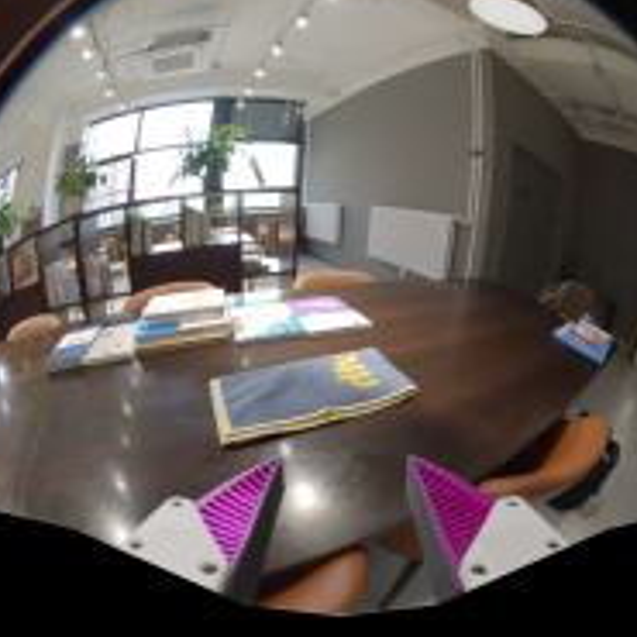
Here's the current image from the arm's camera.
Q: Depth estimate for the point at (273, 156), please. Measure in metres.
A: Close to 5.659m.
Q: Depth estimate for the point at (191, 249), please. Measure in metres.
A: Close to 1.691m.
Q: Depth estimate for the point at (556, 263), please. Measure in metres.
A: Close to 2.983m.
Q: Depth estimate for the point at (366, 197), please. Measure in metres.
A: Close to 4.064m.
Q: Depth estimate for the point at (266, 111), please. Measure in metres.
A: Close to 5.142m.
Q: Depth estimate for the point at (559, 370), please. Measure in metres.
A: Close to 0.634m.
